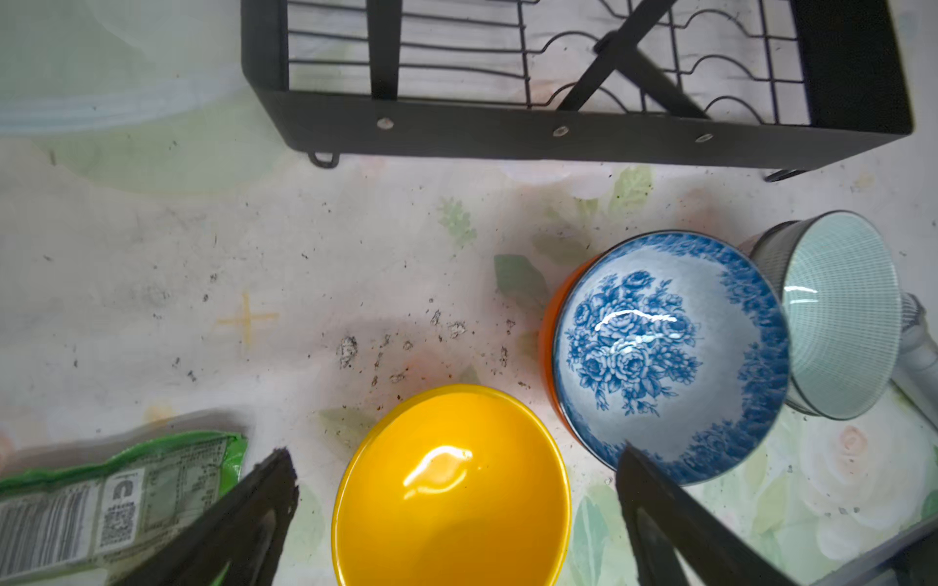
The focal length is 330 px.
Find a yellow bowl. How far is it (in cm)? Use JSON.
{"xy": [452, 497], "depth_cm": 19.5}
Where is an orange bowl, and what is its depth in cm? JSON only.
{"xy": [547, 330], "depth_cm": 17.5}
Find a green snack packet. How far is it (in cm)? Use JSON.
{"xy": [101, 492], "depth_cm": 15.8}
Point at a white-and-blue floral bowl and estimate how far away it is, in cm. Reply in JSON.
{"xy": [665, 355], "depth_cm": 20.5}
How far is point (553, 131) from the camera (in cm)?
18.3
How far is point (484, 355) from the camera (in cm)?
22.1
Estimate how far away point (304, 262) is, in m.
0.203
